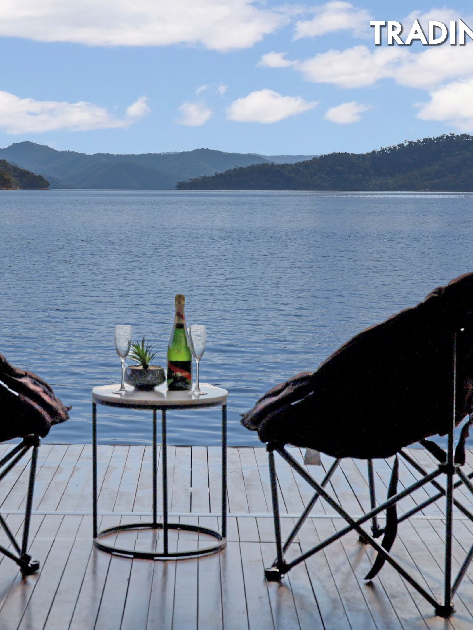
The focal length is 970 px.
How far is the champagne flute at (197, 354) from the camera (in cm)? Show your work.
Endpoints: (195, 324), (200, 394)
True size: about 21.2 cm
Size in pixels = sqrt((200 - 195)^2 + (394 - 324)^2) = 70 px
Distance from the camera = focal length * true size / size in pixels = 970 * 21.2 / 70 = 293.8 cm
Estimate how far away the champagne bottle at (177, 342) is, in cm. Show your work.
Endpoints: (179, 294), (179, 390)
True size: about 29.4 cm
Size in pixels = 390 - 294 = 96 px
Distance from the camera = focal length * true size / size in pixels = 970 * 29.4 / 96 = 297.1 cm
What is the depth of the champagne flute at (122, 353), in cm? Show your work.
Endpoints: (122, 324), (122, 392)
True size: about 20.6 cm
Size in pixels = 392 - 324 = 68 px
Distance from the camera = focal length * true size / size in pixels = 970 * 20.6 / 68 = 293.9 cm
